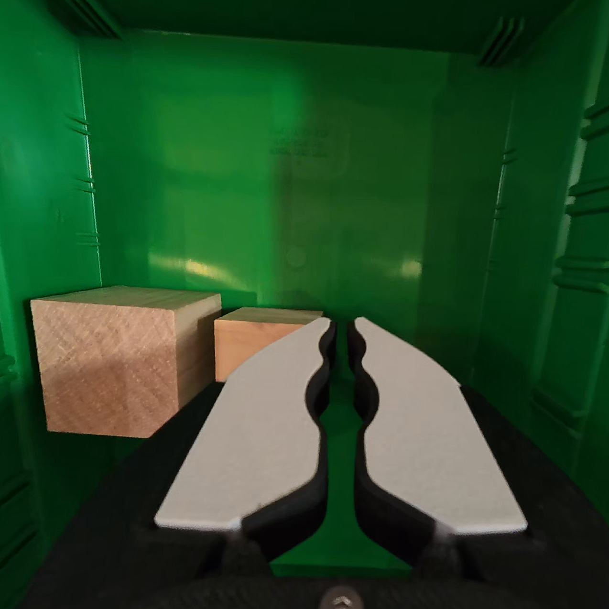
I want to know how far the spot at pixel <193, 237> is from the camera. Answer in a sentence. The range from the camera to the spot at pixel <193, 237> is 18.7 centimeters.
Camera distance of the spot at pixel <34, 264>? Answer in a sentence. Seen from the camera, the spot at pixel <34, 264> lies at a depth of 15.9 centimeters.
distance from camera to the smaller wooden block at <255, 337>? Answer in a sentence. The camera is separated from the smaller wooden block at <255, 337> by 14.7 centimeters.
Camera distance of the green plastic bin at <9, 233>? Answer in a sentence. The distance between the lens and the green plastic bin at <9, 233> is 15.0 centimeters.
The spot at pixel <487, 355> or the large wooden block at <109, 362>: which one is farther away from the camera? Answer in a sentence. Given the spot at pixel <487, 355> and the large wooden block at <109, 362>, the farther one from the lens is the spot at pixel <487, 355>.
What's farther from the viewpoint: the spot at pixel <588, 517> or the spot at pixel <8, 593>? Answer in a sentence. Comparing the spot at pixel <8, 593> and the spot at pixel <588, 517>, the more distant object is the spot at pixel <8, 593>.
